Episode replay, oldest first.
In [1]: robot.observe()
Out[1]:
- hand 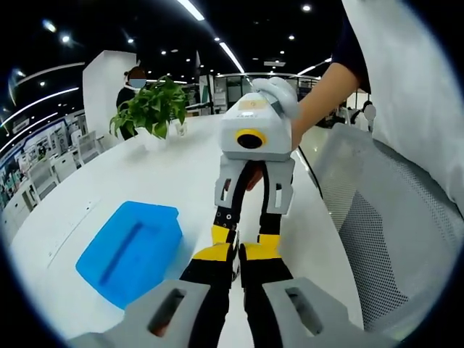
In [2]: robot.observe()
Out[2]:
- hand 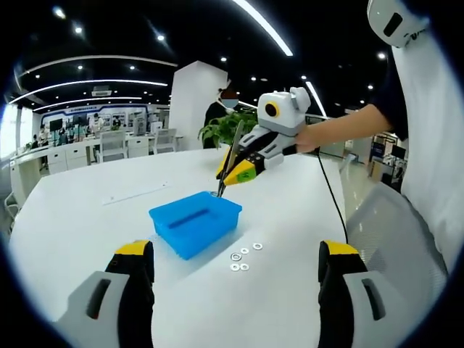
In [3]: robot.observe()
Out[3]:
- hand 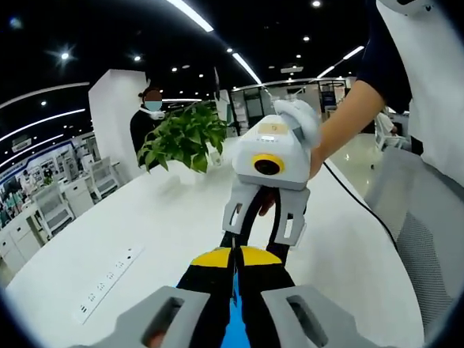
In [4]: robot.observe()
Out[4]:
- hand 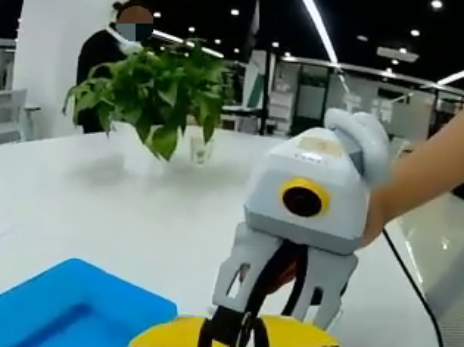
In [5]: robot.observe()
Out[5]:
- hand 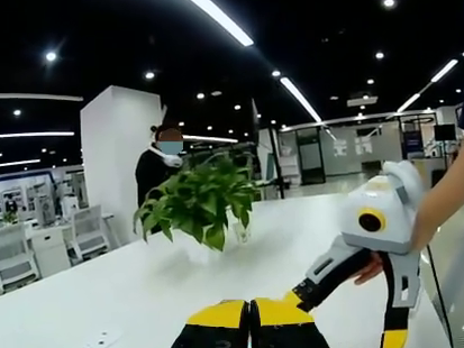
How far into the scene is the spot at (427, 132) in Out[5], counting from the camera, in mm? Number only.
4454

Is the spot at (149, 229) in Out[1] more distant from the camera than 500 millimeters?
no

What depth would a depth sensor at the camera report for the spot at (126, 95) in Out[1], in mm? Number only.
1023

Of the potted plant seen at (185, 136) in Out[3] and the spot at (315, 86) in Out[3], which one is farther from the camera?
spot at (315, 86) in Out[3]

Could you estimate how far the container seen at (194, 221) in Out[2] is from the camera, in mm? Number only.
332

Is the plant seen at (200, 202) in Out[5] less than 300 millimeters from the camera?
no

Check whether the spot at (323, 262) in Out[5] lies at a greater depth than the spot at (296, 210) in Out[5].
no

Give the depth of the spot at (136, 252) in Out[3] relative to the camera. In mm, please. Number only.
341

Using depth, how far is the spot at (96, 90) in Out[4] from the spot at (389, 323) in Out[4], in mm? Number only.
699

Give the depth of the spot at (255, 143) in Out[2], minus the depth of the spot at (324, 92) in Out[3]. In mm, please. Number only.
-4572

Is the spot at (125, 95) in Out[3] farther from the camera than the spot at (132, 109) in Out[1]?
yes

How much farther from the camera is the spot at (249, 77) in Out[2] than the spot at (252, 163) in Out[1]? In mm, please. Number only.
3651

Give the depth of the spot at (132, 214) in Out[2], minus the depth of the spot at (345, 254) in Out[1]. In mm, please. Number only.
153

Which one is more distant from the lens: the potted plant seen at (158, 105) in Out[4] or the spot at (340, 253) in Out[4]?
potted plant seen at (158, 105) in Out[4]

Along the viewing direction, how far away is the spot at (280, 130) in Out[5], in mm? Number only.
5350

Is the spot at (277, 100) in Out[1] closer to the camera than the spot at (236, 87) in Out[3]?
yes

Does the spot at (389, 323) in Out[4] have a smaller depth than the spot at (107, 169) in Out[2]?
yes

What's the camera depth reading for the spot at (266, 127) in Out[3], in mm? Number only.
137

